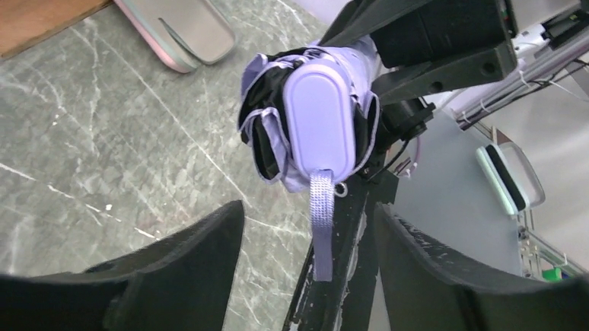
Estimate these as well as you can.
range to the strap at (321, 192) from gripper tips (cm):
1.8
